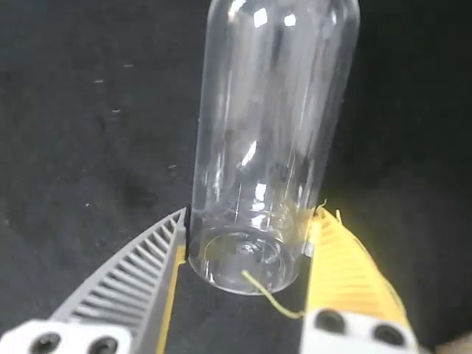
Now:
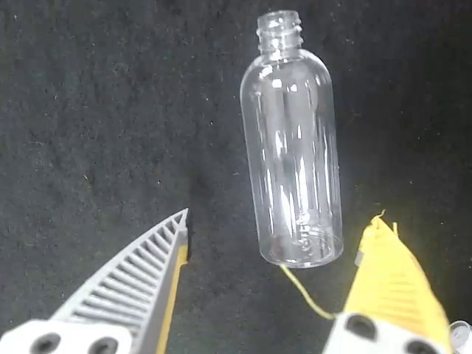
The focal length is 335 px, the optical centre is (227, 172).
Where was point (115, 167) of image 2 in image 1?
[38, 199]
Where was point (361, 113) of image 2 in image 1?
hidden
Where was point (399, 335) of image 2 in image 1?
on the gripper
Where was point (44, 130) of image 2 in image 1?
out of view
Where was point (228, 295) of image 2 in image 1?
[213, 318]
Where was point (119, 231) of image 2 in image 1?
[68, 271]
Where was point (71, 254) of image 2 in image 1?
[28, 308]
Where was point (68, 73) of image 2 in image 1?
out of view
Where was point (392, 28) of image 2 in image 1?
out of view
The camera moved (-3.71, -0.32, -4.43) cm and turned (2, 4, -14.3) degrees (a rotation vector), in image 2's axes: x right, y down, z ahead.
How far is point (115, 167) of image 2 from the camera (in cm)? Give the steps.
Match in image 1: (38, 199)
Lens distortion: small
With the camera's turn undone = (38, 199) rotated by (-2, -4, 14.3) degrees = (3, 159)
Shift in x = 3 - 115 = -112 px
Pixels from centre = 3 - 227 = -224 px
Depth = (focal length · move right - pixels from centre · move ahead) / shift = (335 · (-3.71) - (-224) · (-4.43)) / (-112) = (-1242.85 - 992.32) / (-112) = -2235.17 / (-112) = 20.0 cm
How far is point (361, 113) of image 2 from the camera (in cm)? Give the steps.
Match in image 1: hidden, so can't triangulate
Depth by eye ≈ 17.1 cm
